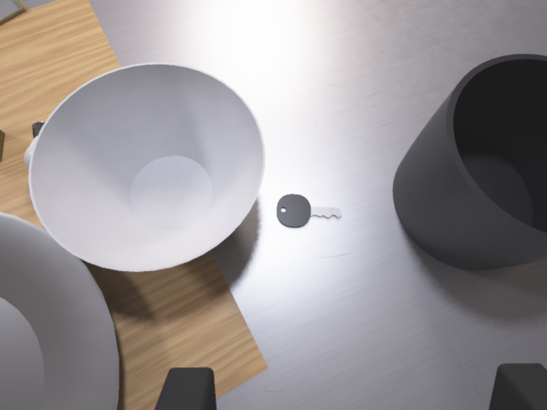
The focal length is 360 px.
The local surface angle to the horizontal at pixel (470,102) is 88°.
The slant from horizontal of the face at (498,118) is 87°.
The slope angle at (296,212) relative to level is 0°.
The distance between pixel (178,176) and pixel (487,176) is 25.1 cm.
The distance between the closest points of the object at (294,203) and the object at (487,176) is 4.4 cm.
